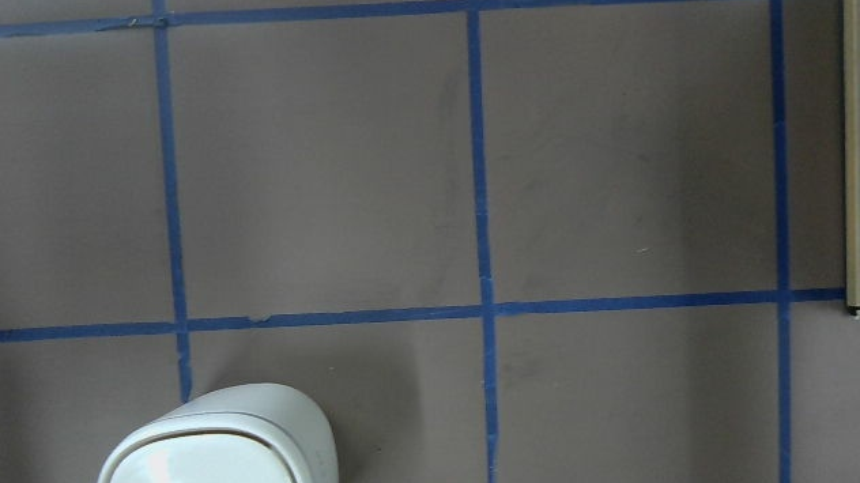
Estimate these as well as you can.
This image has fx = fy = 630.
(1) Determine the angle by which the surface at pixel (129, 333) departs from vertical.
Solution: 90 degrees.
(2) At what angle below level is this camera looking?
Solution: 89 degrees.
